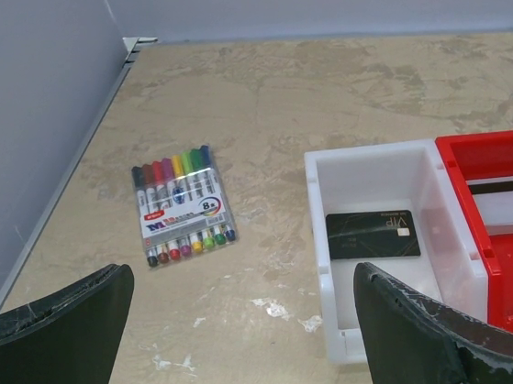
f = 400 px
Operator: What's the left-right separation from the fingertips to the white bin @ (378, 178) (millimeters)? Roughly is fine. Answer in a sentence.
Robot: Laterally, the white bin lies away from the gripper tips by 121 millimeters to the right.
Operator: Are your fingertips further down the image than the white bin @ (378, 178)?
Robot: Yes.
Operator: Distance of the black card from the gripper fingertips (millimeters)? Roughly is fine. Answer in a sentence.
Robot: Right now, the black card is 271 millimeters from the gripper tips.
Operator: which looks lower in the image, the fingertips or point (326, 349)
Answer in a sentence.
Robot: In the image, point (326, 349) appears lower than the fingertips.
